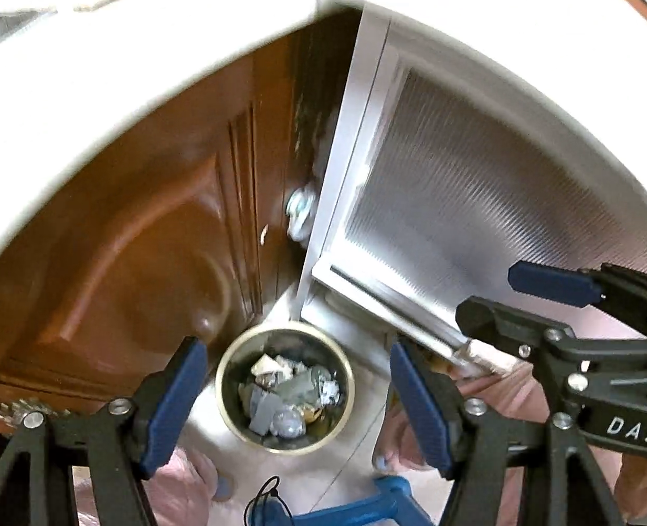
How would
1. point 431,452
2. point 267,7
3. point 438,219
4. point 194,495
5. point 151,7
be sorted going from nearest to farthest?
point 431,452 → point 151,7 → point 267,7 → point 438,219 → point 194,495

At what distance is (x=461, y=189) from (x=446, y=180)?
0.050 ft

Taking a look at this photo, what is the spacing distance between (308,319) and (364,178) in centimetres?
49.4

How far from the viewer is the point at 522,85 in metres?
0.14

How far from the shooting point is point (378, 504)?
0.53 metres

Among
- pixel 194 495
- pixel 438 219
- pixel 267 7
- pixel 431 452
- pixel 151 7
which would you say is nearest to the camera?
pixel 431 452

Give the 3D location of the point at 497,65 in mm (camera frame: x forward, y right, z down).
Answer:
(137, 98, -107)

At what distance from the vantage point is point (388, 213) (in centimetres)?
33.7

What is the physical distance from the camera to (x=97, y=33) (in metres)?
0.09

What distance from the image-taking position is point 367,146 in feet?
0.88

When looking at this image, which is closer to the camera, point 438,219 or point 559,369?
point 559,369

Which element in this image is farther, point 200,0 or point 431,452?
point 200,0

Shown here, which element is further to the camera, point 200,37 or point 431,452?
point 200,37

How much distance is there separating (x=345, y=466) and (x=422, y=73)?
0.82 m

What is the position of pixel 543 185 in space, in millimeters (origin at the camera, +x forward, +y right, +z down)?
(199, 166, -56)

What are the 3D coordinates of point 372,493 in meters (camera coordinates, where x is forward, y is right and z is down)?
(0.672, 0.133, 0.583)

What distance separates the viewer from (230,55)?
0.14 m

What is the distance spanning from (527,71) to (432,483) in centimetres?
88.5

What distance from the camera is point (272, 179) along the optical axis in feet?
1.08

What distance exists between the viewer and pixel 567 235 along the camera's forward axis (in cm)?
21.7

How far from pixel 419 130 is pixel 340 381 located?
50.3 cm

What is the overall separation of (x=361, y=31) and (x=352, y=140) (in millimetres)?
107

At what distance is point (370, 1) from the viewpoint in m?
0.14
